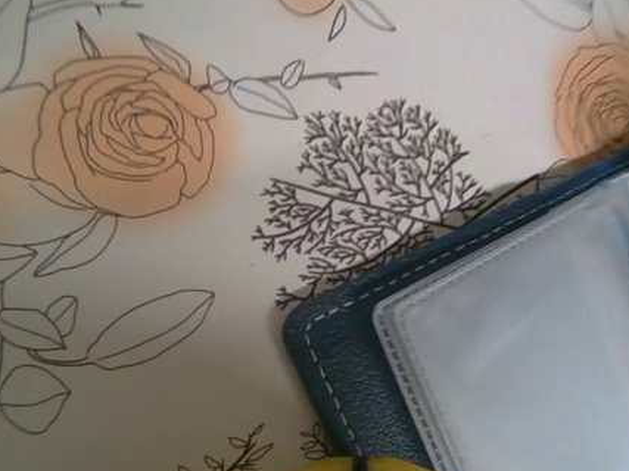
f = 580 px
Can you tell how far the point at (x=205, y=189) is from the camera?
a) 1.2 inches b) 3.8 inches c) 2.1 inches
b)
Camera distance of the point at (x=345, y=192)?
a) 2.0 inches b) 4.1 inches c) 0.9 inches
b)
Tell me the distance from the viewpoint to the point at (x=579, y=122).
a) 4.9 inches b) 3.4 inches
a)
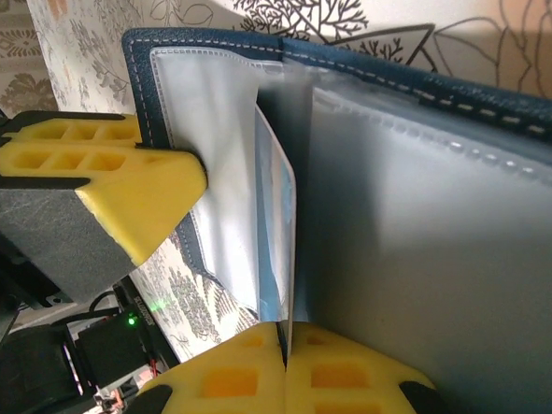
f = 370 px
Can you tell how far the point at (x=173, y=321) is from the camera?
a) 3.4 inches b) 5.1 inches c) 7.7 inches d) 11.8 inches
d)
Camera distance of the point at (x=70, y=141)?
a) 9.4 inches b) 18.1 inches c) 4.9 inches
c)
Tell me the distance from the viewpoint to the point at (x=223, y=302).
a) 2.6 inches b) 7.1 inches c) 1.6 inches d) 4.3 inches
b)
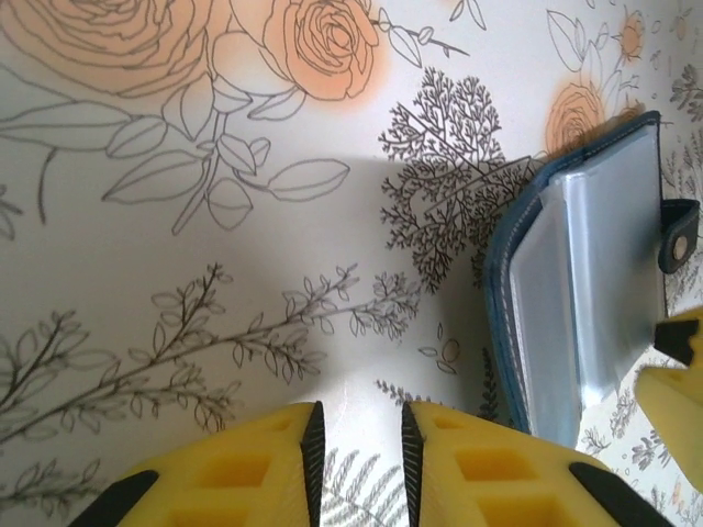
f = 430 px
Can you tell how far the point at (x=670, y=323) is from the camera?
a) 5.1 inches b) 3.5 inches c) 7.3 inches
c)
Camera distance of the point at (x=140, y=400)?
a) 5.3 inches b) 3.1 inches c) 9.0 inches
b)
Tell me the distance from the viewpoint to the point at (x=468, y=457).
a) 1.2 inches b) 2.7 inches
b)
